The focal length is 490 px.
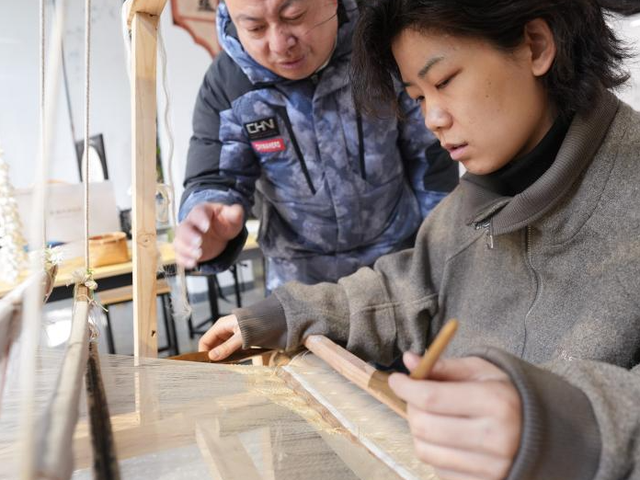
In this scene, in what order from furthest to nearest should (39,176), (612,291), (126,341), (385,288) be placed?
(126,341), (385,288), (612,291), (39,176)

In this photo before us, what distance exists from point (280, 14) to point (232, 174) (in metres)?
0.49

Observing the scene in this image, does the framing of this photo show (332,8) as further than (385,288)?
Yes

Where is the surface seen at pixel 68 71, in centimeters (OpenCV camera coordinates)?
(-210, -141, 418)

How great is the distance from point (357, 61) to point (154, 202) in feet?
1.66

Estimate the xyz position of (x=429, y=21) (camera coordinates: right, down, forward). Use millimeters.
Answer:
(167, -332, 738)

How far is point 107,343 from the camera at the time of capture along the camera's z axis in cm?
348

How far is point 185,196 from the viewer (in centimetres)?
143

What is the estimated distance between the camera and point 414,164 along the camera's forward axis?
1.52 metres

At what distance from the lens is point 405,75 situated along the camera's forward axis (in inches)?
32.1

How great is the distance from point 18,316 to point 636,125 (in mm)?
903

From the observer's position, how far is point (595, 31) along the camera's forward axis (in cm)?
78

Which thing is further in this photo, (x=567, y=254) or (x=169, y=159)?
(x=169, y=159)

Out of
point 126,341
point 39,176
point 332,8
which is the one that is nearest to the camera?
point 39,176

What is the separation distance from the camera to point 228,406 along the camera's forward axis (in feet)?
2.49

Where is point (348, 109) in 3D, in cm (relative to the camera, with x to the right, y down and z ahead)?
(8, -36, 135)

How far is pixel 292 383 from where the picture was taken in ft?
2.77

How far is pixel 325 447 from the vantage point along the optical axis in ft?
2.23

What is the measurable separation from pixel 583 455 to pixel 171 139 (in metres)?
0.91

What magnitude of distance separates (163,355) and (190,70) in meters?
2.37

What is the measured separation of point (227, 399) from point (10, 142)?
4.13m

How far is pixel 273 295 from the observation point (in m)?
0.97
